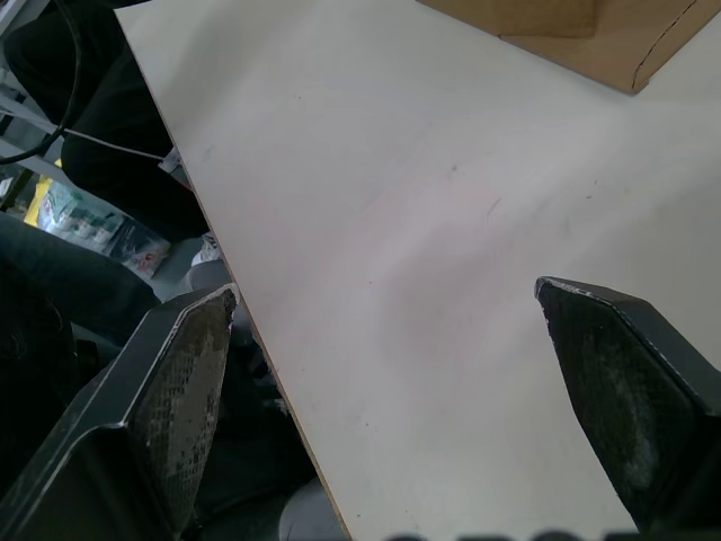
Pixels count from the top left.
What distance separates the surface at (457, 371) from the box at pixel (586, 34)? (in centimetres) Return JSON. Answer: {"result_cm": 14.3}
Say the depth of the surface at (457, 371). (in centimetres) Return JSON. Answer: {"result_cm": 16.2}
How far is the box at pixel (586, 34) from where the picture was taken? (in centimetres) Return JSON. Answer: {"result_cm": 17.8}
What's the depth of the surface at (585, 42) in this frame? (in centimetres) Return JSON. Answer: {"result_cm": 18.0}
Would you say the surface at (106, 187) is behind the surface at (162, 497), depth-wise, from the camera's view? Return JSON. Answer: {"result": true}
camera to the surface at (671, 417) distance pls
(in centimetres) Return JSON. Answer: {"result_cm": 6.2}
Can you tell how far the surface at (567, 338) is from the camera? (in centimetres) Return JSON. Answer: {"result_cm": 9.0}
